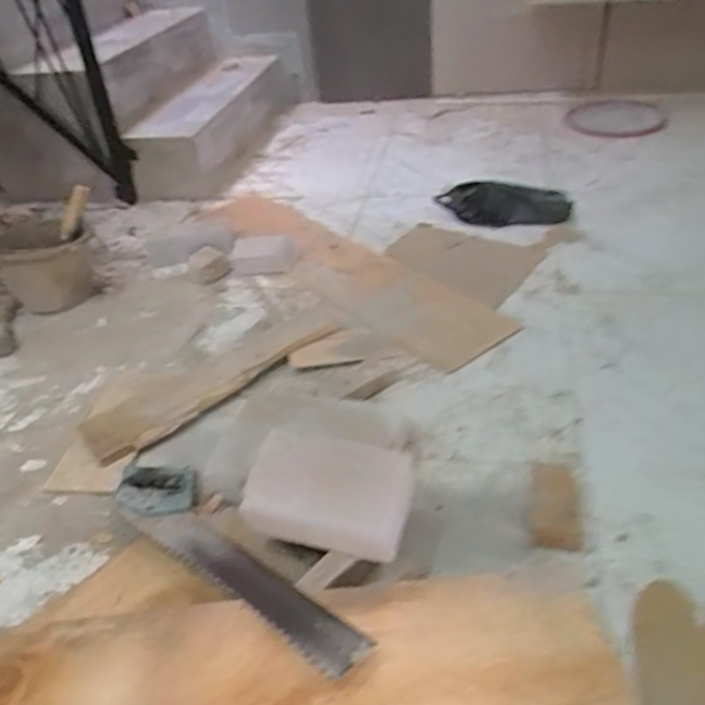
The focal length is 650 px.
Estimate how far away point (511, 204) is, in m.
1.659
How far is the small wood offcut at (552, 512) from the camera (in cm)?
91.6
